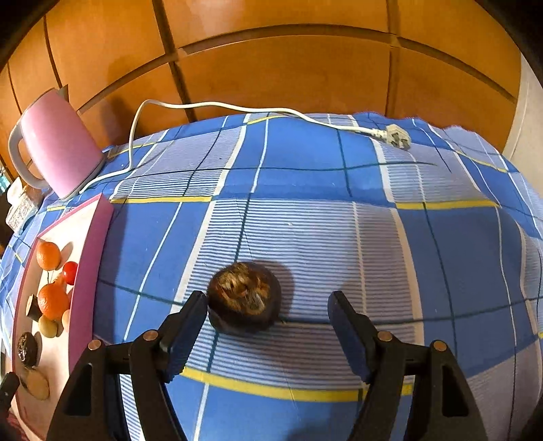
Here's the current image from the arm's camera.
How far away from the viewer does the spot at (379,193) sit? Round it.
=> 18 centimetres
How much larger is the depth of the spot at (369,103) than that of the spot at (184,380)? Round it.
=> 18 centimetres
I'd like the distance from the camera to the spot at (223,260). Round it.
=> 16 centimetres
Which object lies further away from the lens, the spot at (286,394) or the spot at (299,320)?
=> The spot at (299,320)
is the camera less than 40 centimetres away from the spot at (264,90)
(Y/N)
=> Y
